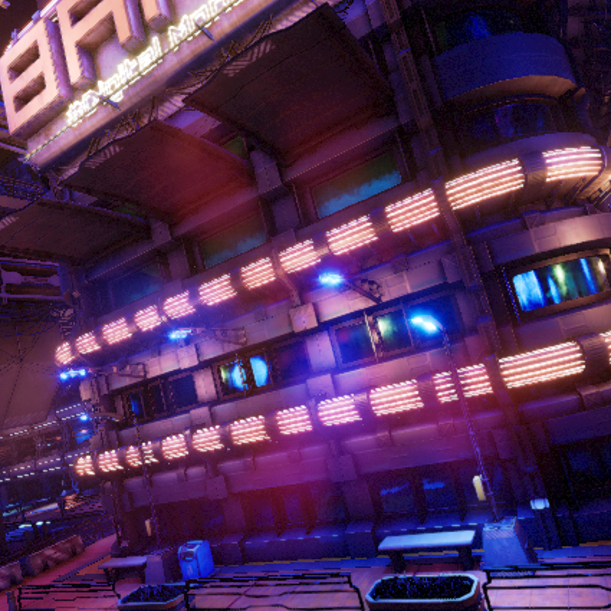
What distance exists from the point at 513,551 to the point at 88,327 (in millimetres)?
17252

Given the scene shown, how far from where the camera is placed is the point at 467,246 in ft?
38.7

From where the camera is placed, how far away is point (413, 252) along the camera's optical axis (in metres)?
12.9

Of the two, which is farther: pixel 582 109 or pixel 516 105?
pixel 582 109

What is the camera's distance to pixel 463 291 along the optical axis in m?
12.5

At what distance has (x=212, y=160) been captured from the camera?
13.9 m

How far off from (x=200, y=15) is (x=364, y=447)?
14674 mm

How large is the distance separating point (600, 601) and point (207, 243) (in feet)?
50.0

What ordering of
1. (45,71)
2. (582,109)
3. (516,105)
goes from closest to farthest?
(516,105) → (582,109) → (45,71)

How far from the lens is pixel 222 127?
16.5m

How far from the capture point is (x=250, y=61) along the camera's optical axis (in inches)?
417

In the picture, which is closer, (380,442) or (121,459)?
(380,442)

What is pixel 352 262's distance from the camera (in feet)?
44.1

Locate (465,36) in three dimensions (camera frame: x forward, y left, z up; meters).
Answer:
(13.24, -4.60, 7.68)

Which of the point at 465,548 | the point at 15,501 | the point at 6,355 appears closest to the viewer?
the point at 465,548

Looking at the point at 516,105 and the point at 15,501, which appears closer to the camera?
the point at 516,105

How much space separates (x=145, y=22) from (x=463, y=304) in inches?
543

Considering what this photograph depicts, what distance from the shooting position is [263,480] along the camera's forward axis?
15.1 m

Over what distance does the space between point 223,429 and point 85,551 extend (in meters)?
14.6

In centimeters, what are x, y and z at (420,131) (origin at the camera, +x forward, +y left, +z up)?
(1265, -319, 475)

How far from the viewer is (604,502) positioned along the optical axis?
10703mm

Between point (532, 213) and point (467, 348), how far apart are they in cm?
387

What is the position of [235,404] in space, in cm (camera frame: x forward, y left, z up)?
(1580, 238, -343)
